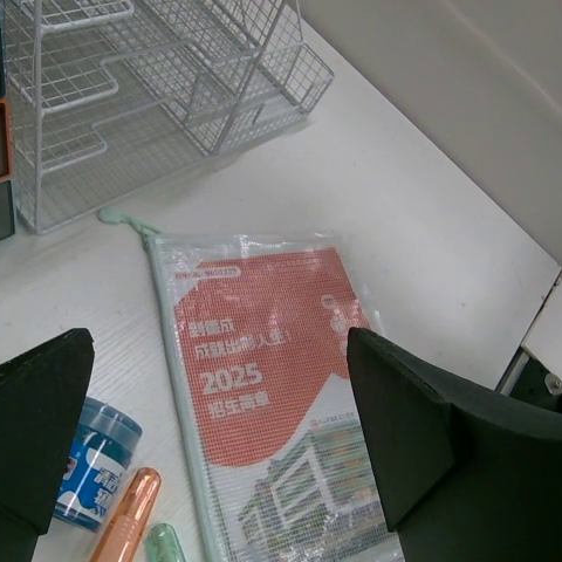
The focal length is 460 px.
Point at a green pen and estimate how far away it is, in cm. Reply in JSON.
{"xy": [168, 545], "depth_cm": 32.9}
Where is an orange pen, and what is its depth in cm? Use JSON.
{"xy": [125, 514], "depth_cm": 32.5}
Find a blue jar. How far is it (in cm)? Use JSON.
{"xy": [96, 450], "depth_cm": 29.2}
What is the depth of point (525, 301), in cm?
60.4
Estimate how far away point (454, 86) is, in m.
0.646
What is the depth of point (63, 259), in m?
0.410
